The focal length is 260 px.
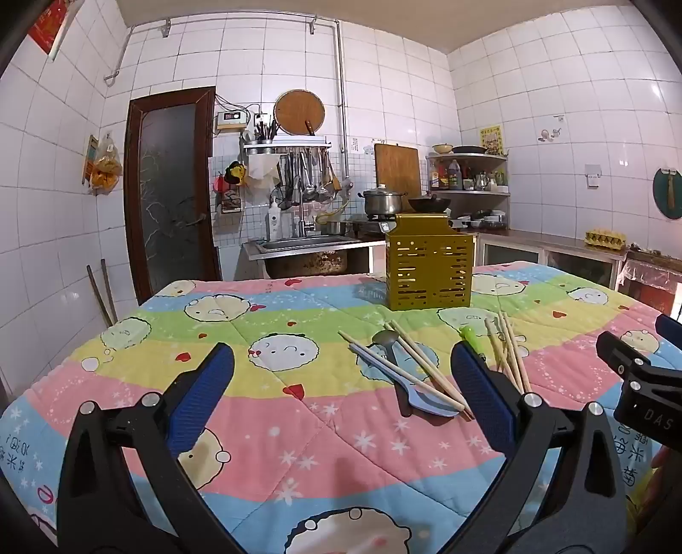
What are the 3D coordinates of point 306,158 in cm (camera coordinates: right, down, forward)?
(-23.0, -76.2, 165.3)

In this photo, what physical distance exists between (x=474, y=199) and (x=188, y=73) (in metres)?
2.640

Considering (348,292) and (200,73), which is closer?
(348,292)

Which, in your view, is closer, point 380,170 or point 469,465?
point 469,465

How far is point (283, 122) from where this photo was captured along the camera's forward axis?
5.142ft

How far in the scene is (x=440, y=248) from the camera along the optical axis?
0.423m

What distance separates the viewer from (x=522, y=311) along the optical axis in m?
0.372

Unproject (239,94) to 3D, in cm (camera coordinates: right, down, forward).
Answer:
(-69.5, -121.9, 141.6)

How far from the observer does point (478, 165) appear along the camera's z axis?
199.1cm

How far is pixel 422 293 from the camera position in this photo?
0.440 metres

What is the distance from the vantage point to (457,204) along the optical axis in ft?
7.411

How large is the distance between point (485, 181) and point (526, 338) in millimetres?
2032

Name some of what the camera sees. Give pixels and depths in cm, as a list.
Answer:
- blue spoon [419,397]: 22.1 cm
- metal spoon [386,338]: 34.0 cm
- yellow holder [429,273]: 43.2 cm

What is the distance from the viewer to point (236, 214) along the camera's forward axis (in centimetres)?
160.0

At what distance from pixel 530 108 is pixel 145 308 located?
265.3 cm

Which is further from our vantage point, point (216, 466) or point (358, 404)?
point (358, 404)

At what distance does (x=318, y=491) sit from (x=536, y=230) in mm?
2330

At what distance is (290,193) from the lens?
1.650 meters
